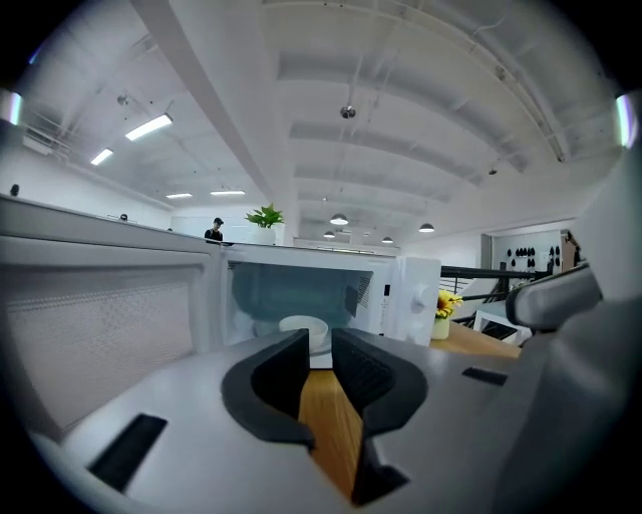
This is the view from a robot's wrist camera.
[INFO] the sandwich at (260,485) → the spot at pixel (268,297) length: sandwich not found
